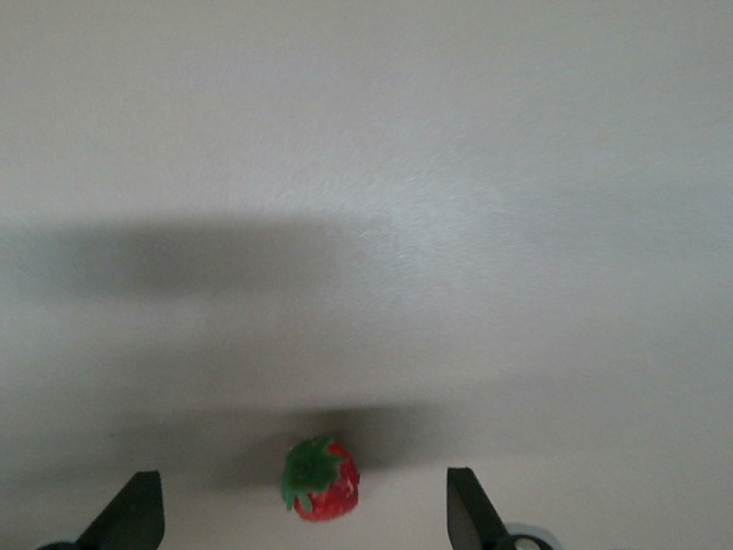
With respect to the gripper tips, the lateral displacement of the strawberry is 0.005 metres to the right.
From the lens, the strawberry is about 0.190 metres away.
